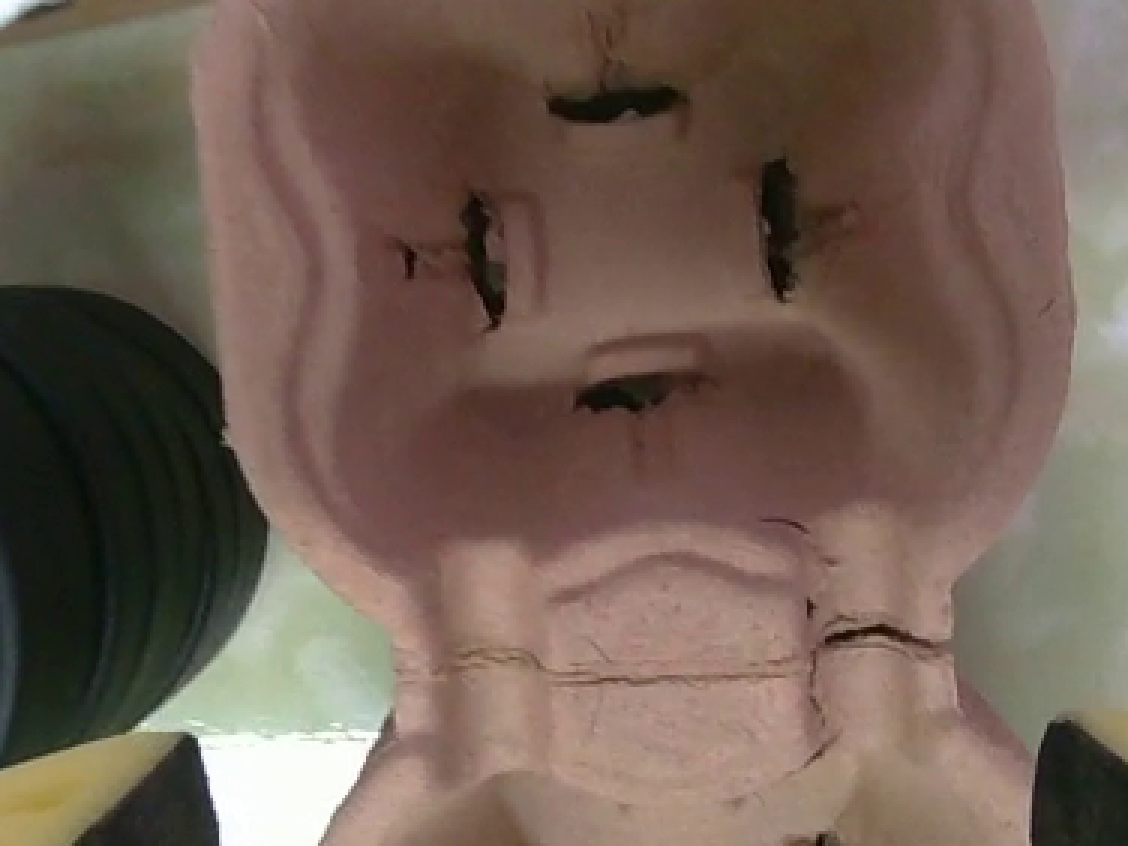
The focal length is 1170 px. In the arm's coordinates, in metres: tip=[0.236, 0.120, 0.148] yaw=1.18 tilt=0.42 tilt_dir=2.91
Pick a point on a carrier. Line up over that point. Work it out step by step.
Carrier: at (640, 319)
Where the gripper would land: (650, 605)
Error right in the image ~ -0.002 m
Error up in the image ~ 0.035 m
Image right, in the arm's axes = (cos(yaw), sin(yaw)) = (cos(1.18), sin(1.18)) = (0.381, 0.925)
Image up, in the arm's axes = (-sin(yaw), cos(yaw)) = (-0.925, 0.381)
Move = error right * image right + error up * image up = -0.002 * (0.381, 0.925) + 0.035 * (-0.925, 0.381) = (-0.033, 0.011) m
Target = tip + move = (0.236, 0.120) + (-0.033, 0.011) = (0.203, 0.131) m
Length of the move = sqrt((-0.033)**2 + 0.011**2) = 0.035 m
Lined up to begin with (within 0.02 m)? 0.035 >= 0.02, so no
